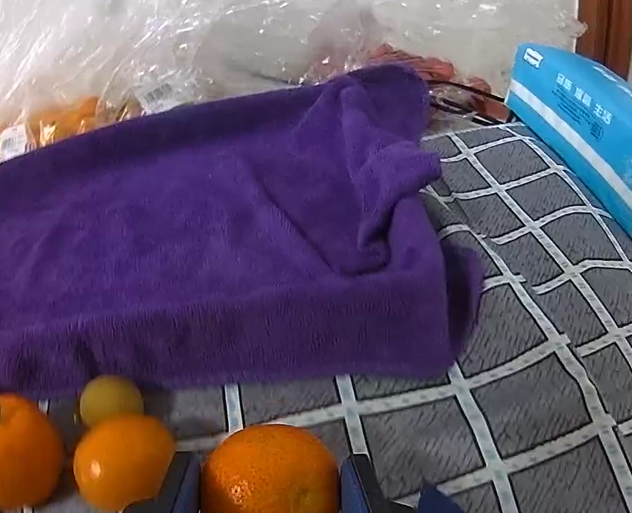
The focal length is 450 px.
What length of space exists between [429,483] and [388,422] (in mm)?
26

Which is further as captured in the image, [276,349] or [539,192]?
[539,192]

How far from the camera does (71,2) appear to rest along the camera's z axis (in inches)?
12.79

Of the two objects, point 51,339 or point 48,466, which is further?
point 51,339

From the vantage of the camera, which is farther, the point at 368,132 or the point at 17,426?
the point at 368,132

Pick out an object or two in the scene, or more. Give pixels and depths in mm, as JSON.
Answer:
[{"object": "tissue pack", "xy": [622, 146], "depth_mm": 200}, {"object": "checked cloth", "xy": [630, 366], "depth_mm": 145}, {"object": "purple towel", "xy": [153, 263], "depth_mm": 217}]

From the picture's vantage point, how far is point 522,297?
0.17 meters

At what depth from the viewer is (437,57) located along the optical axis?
37.2 cm

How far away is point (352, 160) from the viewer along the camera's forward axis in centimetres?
23.8

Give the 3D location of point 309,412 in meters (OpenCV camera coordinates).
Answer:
(-0.002, 0.054, 0.151)

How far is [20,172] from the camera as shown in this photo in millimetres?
292

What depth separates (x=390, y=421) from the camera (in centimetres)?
14.6

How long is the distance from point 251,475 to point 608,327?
0.15 m

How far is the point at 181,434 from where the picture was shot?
14.8 cm

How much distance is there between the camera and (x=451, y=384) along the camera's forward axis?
0.15 m

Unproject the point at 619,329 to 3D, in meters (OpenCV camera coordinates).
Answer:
(0.128, 0.023, 0.157)

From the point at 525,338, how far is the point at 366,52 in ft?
0.88

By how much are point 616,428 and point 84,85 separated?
450 mm
